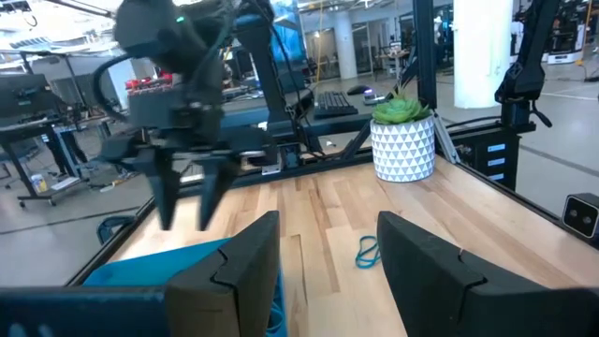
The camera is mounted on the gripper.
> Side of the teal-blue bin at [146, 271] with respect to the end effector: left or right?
Left, judging by the image.
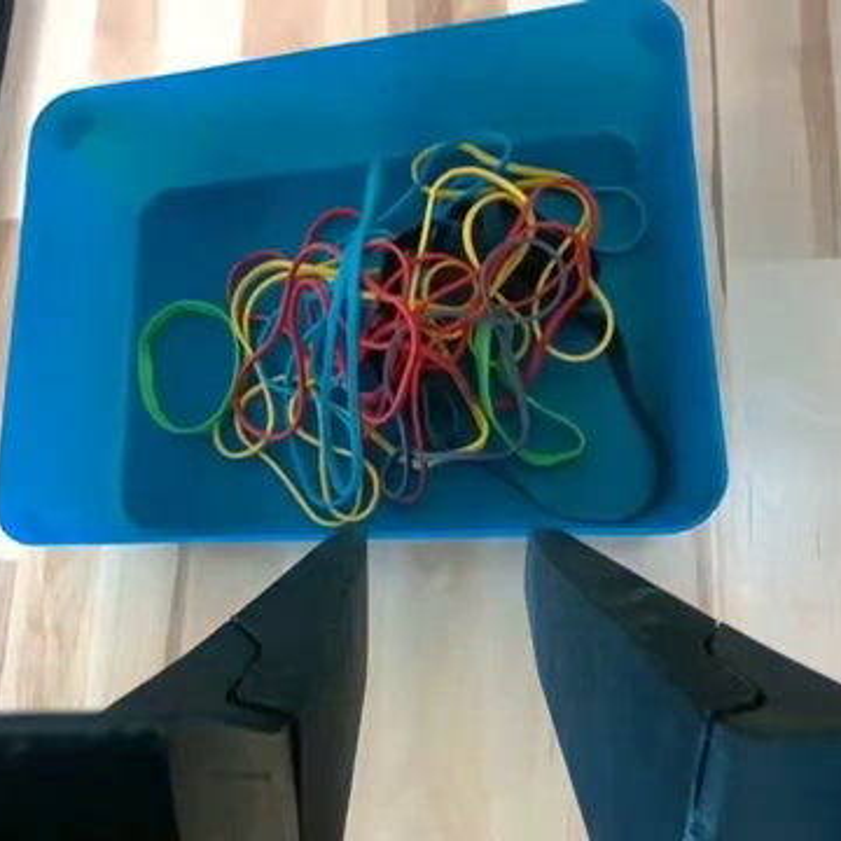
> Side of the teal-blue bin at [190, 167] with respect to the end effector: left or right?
Left, judging by the image.
